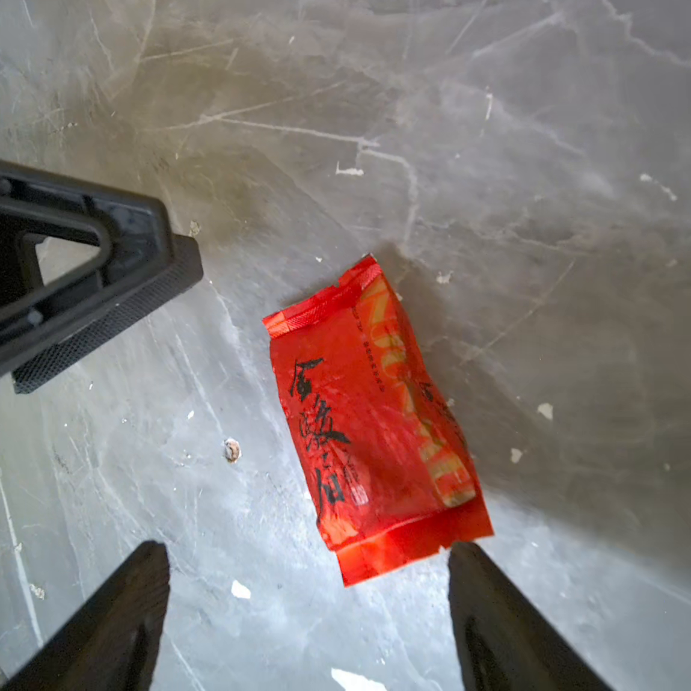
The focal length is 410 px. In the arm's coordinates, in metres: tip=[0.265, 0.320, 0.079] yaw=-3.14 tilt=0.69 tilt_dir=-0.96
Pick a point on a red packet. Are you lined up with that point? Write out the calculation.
Red packet: at (386, 463)
Where the gripper would land, going straight down: (360, 506)
Error right in the picture ≈ 0.010 m
Error up in the picture ≈ 0.014 m
Picture right, in the arm's axes = (cos(yaw), sin(yaw)) = (cos(-3.14), sin(-3.14)) = (-1.000, -0.002)
Picture up, in the arm's axes = (-sin(yaw), cos(yaw)) = (0.002, -1.000)
Move = error right · picture right + error up · picture up = 0.010 · (-1.000, -0.002) + 0.014 · (0.002, -1.000) = (-0.010, -0.014) m
Goal = tip + move = (0.265, 0.320) + (-0.010, -0.014) = (0.255, 0.306) m
Distance to move = √((-0.010)² + (-0.014)²) = 0.017 m
Lined up (within 0.02 m)? 0.017 < 0.02, so yes
